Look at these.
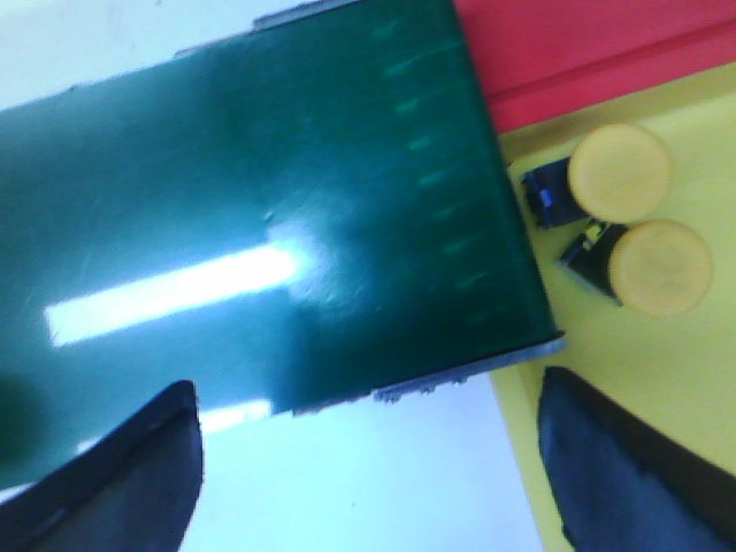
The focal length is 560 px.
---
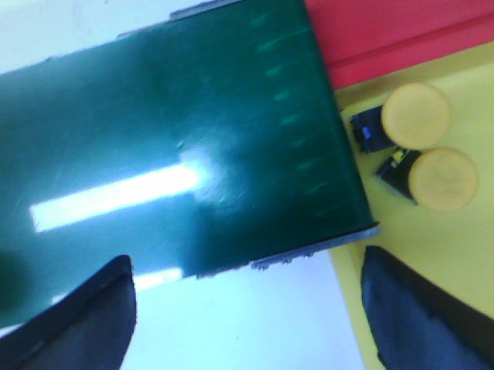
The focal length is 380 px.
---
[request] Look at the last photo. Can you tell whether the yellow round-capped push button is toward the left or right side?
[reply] right
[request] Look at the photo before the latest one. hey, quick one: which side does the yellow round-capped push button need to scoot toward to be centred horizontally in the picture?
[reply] left
